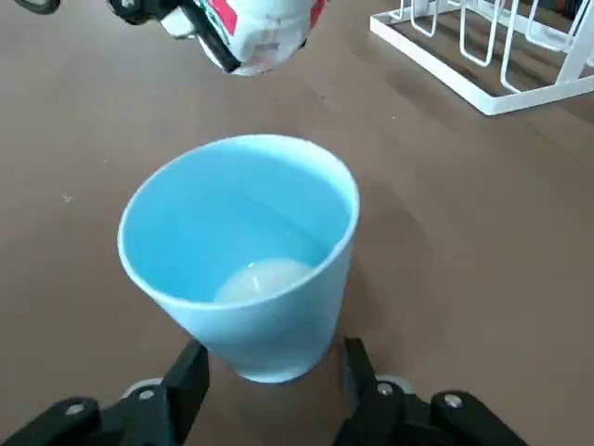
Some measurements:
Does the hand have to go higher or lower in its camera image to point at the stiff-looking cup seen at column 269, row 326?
Up.
